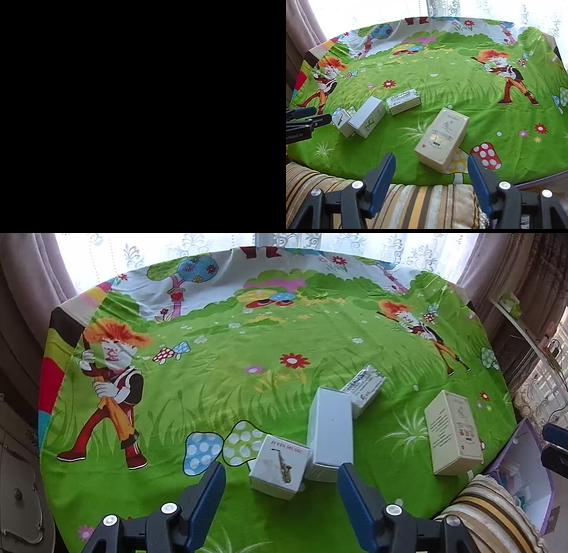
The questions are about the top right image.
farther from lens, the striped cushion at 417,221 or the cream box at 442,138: cream box
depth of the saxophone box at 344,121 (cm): 29.5
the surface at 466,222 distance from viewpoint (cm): 15.5
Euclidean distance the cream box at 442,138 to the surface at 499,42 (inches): 18.7
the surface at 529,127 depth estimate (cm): 27.4
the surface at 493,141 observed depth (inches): 10.6
